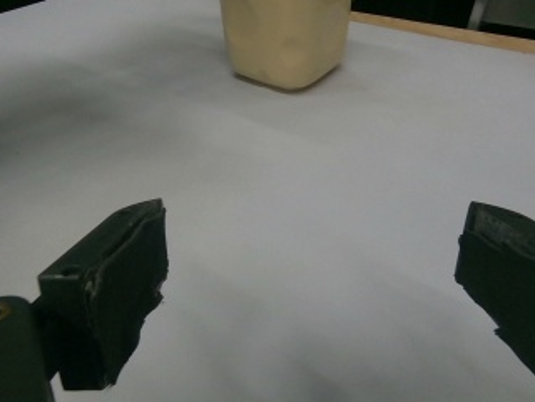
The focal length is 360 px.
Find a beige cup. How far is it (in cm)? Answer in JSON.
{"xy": [285, 34], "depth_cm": 25.5}
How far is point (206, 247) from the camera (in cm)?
18.3
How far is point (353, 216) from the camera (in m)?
0.193
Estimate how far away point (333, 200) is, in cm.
20.3
